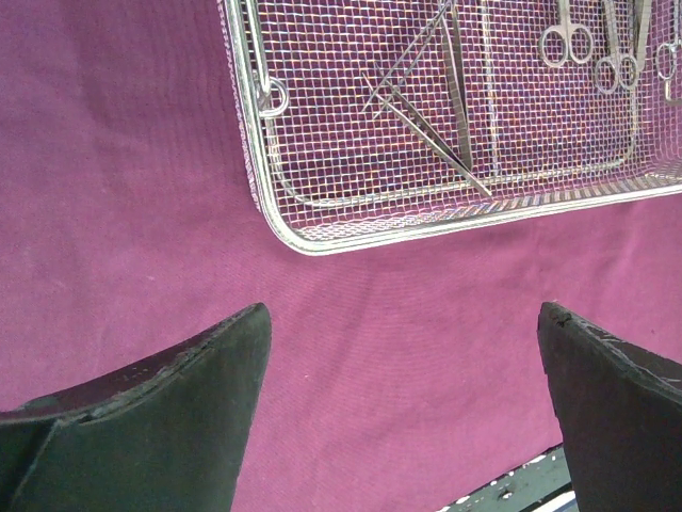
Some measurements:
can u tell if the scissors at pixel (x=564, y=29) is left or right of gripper Right
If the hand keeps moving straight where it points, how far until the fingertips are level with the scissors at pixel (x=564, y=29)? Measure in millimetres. Approx. 270 millimeters
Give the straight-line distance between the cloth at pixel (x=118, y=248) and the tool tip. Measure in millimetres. Approx. 172 millimeters
